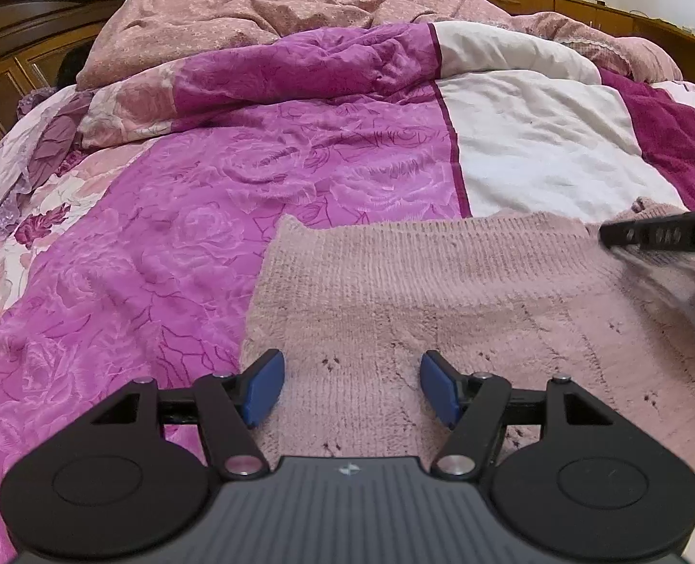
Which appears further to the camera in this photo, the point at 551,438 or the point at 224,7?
the point at 224,7

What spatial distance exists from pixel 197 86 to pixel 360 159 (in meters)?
0.292

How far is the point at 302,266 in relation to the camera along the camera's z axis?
20.3cm

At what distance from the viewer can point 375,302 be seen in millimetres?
185

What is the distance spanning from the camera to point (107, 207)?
1.132 feet

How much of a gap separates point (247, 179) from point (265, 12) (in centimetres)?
50.4

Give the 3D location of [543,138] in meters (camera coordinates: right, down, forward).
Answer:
(0.224, -0.164, 0.345)

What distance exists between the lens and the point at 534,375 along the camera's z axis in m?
0.147

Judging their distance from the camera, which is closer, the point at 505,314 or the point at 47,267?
the point at 505,314

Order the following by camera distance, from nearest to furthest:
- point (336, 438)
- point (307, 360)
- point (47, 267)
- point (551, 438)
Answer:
point (551, 438) → point (336, 438) → point (307, 360) → point (47, 267)

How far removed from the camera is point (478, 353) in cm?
16.3

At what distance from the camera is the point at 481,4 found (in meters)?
0.760

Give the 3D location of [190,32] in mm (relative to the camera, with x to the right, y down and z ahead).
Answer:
(-280, -440, 479)

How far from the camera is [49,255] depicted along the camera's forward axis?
279mm

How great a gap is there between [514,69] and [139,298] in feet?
1.791

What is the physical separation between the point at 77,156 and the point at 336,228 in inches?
22.89

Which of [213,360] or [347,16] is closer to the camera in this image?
[213,360]

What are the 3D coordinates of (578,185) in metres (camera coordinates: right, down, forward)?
(0.215, -0.089, 0.276)

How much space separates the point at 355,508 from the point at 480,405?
46 millimetres

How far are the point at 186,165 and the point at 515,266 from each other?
36.4 centimetres

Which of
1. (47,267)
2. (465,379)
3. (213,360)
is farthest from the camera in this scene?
(47,267)

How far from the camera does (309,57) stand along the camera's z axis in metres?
0.409

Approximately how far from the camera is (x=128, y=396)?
81 mm
